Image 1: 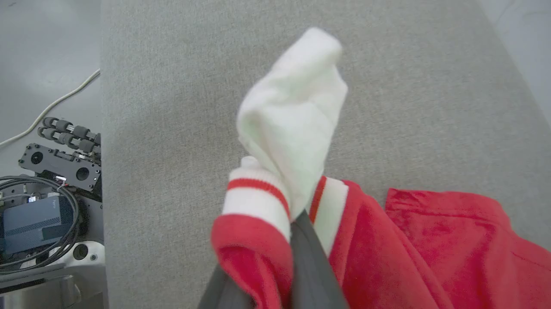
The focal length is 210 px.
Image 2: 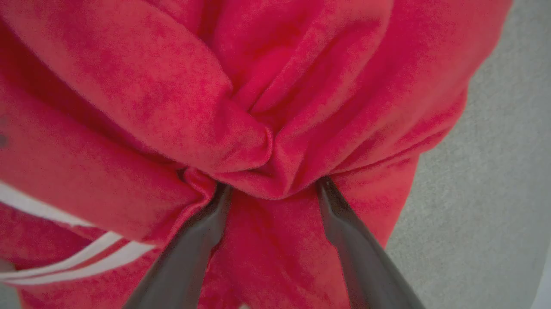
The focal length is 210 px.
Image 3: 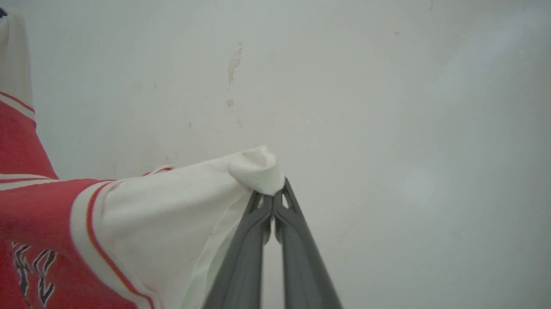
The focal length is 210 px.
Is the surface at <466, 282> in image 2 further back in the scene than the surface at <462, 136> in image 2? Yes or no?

Yes

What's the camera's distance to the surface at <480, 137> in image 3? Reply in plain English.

It's about 32.4 cm away.

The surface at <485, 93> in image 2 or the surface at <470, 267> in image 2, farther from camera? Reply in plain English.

The surface at <470, 267> in image 2 is further away.

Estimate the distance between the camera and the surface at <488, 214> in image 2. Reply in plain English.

I'd say 14.1 cm.

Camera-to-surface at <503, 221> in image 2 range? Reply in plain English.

Its depth is about 15.1 cm.

